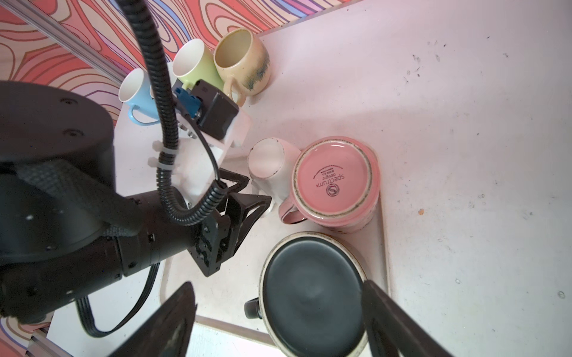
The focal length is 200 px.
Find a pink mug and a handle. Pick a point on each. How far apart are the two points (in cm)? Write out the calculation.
Pink mug: at (336, 176), depth ≈ 19.3 cm
Handle: at (231, 82), depth ≈ 35.5 cm
Difference in the image plane ≈ 20.8 cm
Depth difference = 35.5 − 19.3 = 16.2 cm
Total distance = √(difference in the image plane² + depth difference²) = √(20.8² + 16.2²) = 26.4 cm
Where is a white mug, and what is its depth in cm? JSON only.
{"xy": [273, 155], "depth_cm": 24.3}
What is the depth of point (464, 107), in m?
0.266
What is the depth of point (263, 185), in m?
0.251
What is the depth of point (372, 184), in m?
0.175
